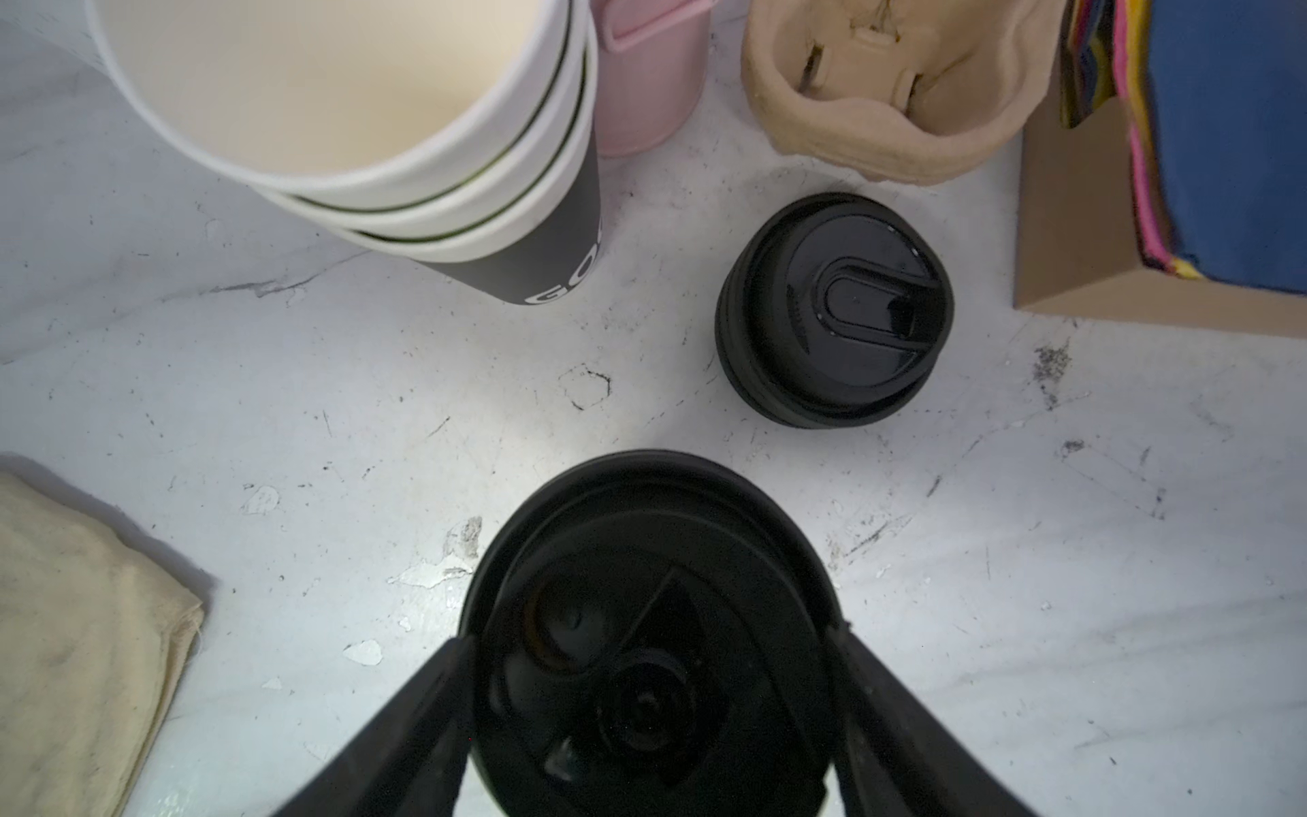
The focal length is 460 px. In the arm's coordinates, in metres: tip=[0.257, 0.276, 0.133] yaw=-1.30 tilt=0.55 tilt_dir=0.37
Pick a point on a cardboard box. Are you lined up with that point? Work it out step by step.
Cardboard box: pixel (1082, 274)
Going straight down, the gripper lands at: (648, 660)
Error right in the picture ≈ 0.164 m
Error up in the picture ≈ 0.104 m
Picture right, in the arm's axes = (cos(yaw), sin(yaw)) = (cos(-1.30), sin(-1.30)) = (0.267, -0.964)
Picture up, in the arm's axes = (-sin(yaw), cos(yaw)) = (0.964, 0.267)
Move = error right × picture right + error up × picture up = 0.164 × (0.267, -0.964) + 0.104 × (0.964, 0.267) = (0.144, -0.130) m
Goal = tip + move = (0.257, 0.276) + (0.144, -0.130) = (0.401, 0.146) m
Length of the move = √(0.144² + (-0.130)²) = 0.194 m
Lined up (within 0.02 m)? 0.194 ≥ 0.02, so no
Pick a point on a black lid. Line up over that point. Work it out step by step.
Black lid: pixel (837, 296)
Going straight down, the gripper lands at: (648, 660)
Error right in the picture ≈ 0.067 m
Error up in the picture ≈ 0.095 m
Picture right, in the arm's axes = (cos(yaw), sin(yaw)) = (cos(-1.30), sin(-1.30)) = (0.267, -0.964)
Picture up, in the arm's axes = (-sin(yaw), cos(yaw)) = (0.964, 0.267)
Move = error right × picture right + error up × picture up = 0.067 × (0.267, -0.964) + 0.095 × (0.964, 0.267) = (0.109, -0.039) m
Goal = tip + move = (0.257, 0.276) + (0.109, -0.039) = (0.366, 0.237) m
Length of the move = √(0.109² + (-0.039)²) = 0.116 m
Lined up already (within 0.02 m)? 0.116 ≥ 0.02, so no
